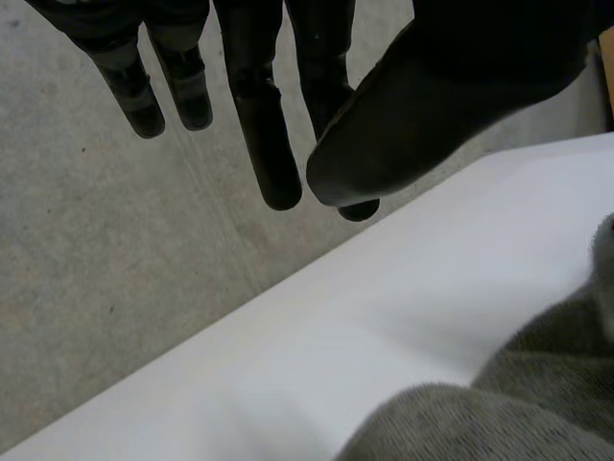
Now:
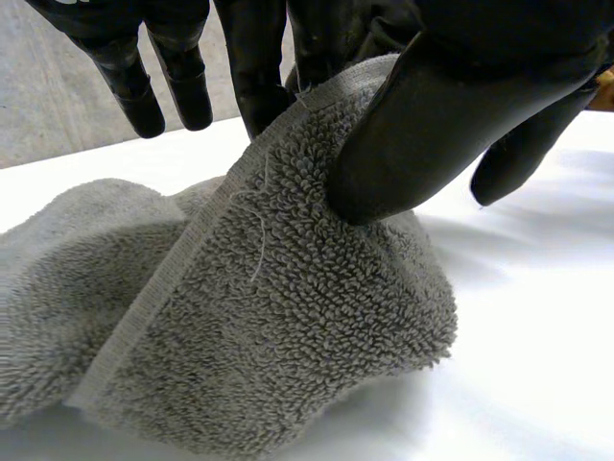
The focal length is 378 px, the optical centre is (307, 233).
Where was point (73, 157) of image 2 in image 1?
[258, 302]
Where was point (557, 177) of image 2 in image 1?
out of view
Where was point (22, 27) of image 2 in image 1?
[202, 197]
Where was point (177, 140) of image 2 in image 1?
[351, 259]
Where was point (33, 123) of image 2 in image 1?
[219, 279]
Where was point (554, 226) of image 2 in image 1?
out of view
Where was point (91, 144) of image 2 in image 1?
[268, 283]
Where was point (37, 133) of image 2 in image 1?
[224, 288]
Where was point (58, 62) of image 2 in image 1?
[231, 217]
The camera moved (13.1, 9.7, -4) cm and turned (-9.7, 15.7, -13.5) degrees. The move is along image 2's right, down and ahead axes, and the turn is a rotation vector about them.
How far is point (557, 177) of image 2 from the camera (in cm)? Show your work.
In image 1: out of view, so can't triangulate
Depth by eye: about 39.4 cm
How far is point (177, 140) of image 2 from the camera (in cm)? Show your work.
In image 1: (351, 259)
Lens distortion: small
Without the rotation = (351, 259) rotated by (9.7, -15.7, 13.5) degrees = (248, 192)
Disparity in x = 248 - 177 = 71 px
Pixels from centre = 248 - 307 = -59 px
Depth = (focal length * move right - pixels from centre * move ahead) / disparity = (378 * 13.1 - (-59) * (-4)) / 71 = (4951.8 - 236) / 71 = 4715.8 / 71 = 66.4 cm
